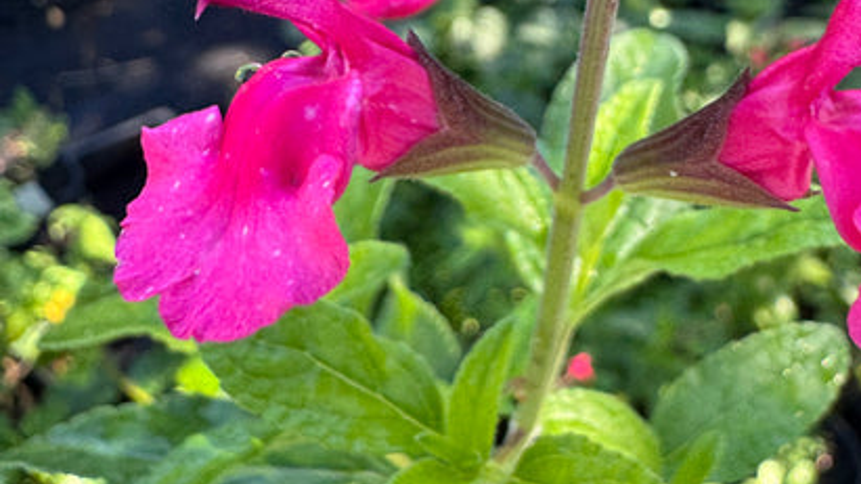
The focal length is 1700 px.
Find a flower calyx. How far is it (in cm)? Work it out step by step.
Location: (694, 160)
Edge pixels: (612, 168), (788, 204)
Span in pixels = √((788 - 612)² + (204 - 168)²) = 180 px
Physical span ≈ 1.5 cm
Distance from the camera = focal length · physical span / span in pixels = 1700 · 1.5 / 180 = 14.2 cm
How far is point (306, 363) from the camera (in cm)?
16.1
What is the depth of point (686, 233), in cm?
17.4
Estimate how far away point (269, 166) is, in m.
0.134
